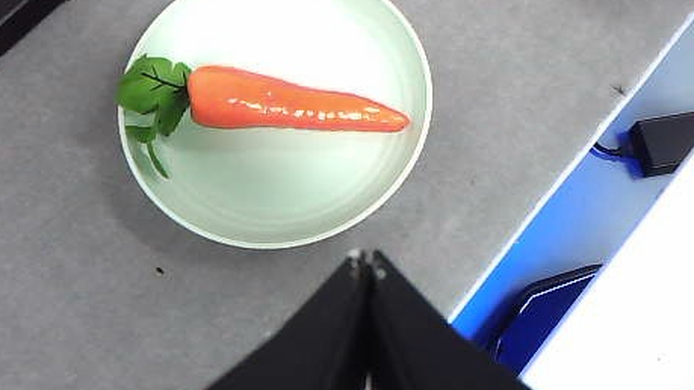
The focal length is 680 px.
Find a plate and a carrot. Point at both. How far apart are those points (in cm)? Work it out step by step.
Plate: pixel (297, 21), depth ≈ 48.7 cm
Carrot: pixel (229, 97), depth ≈ 43.7 cm
Difference in the image plane ≈ 6.8 cm
Depth difference = 48.7 - 43.7 = 5.0 cm
Total distance = √(difference in the image plane² + depth difference²) = √(6.8² + 5.0²) = 8.4 cm
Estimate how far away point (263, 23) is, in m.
0.488
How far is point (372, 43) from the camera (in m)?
0.473
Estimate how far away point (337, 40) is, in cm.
48.0
